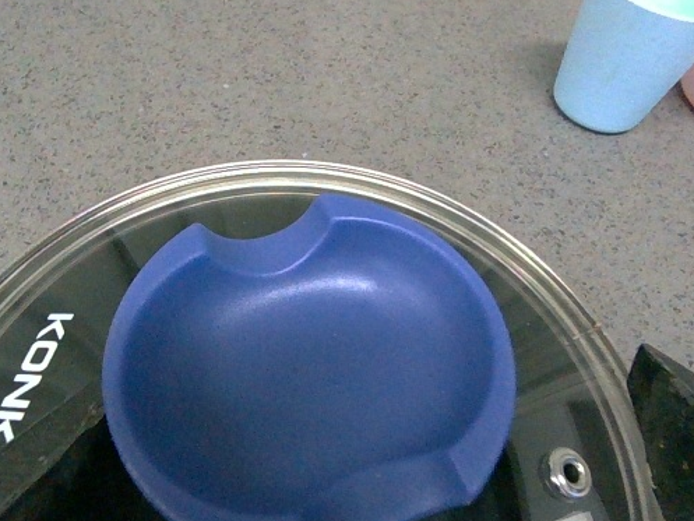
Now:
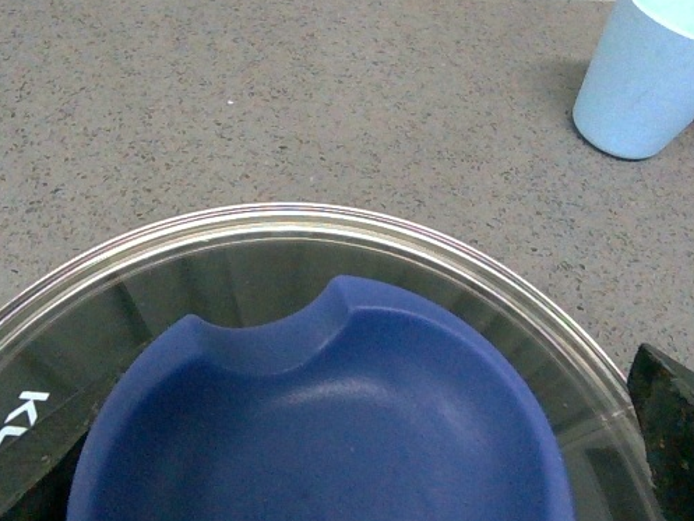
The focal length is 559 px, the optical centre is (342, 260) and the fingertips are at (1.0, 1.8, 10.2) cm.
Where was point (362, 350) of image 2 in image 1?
[343, 253]
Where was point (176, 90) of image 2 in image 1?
[174, 75]
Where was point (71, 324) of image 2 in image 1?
[76, 279]
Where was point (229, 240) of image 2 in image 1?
[224, 196]
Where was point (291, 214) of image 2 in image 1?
[283, 170]
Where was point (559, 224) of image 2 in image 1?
[540, 193]
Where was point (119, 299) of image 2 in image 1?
[119, 257]
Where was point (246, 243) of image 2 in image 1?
[240, 198]
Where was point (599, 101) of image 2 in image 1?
[577, 78]
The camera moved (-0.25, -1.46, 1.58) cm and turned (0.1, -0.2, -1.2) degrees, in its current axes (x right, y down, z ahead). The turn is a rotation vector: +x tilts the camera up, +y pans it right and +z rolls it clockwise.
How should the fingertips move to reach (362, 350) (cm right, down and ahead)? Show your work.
Match in image 1: (343, 253)
Lens distortion: small
Corrected for the turn = (343, 253) rotated by (-0.1, 0.2, 1.2) degrees = (345, 254)
Disparity in y = 254 − 350 = -96 px
Pixels from centre = 254 − 260 = -6 px
Depth = (focal length × move down − pixels from centre × move ahead) ÷ disparity = (559 × (-1.46) − (-6) × 1.58) ÷ (-96) = (-816.14 − (-9.48)) ÷ (-96) = -806.66 ÷ (-96) = 8.4 cm
Right of the camera = (x − centre x) × depth ÷ focal length = (362 − 342) × 8.4 ÷ 559 = 0.3 cm
Down from the camera = (y − centre y) × depth ÷ focal length = (350 − 260) × 8.4 ÷ 559 = 1.4 cm
Offset = (right, down, depth) − fingertips = (0.3, 1.4, 8.4) − (1.0, 1.8, 10.2) = (-0.7, -0.4, -1.8) cm
Between the fingers? maybe
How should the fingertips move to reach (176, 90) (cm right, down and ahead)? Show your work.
Match in image 1: (174, 75)
Lens distortion: small
Corrected for the turn = (174, 75) rotated by (-0.1, 0.2, 1.2) degrees = (180, 73)
Disparity in y = 73 − 90 = -17 px
Pixels from centre = 73 − 260 = -187 px
Depth = (focal length × move down − pixels from centre × move ahead) ÷ disparity = (559 × (-1.46) − (-187) × 1.58) ÷ (-17) = (-816.14 − (-295.46)) ÷ (-17) = -520.68 ÷ (-17) = 30.6 cm
Right of the camera = (x − centre x) × depth ÷ focal length = (176 − 342) × 30.6 ÷ 559 = -9.1 cm
Down from the camera = (y − centre y) × depth ÷ focal length = (90 − 260) × 30.6 ÷ 559 = -9.3 cm
Offset = (right, down, depth) − fingertips = (-9.1, -9.3, 30.6) − (1.0, 1.8, 10.2) = (-10.1, -11.1, 20.4) cm
Between the fingers? no
